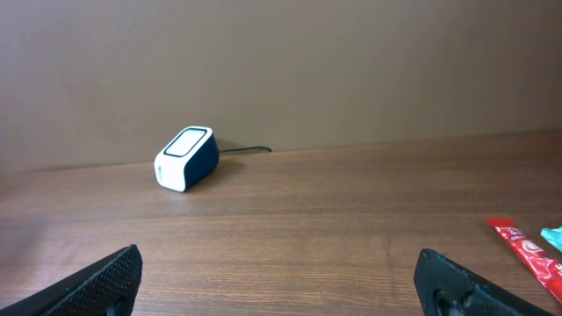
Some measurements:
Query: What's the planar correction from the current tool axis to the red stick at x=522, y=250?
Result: 254 mm to the right and 140 mm down.
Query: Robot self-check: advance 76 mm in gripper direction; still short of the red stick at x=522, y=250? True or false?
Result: True.
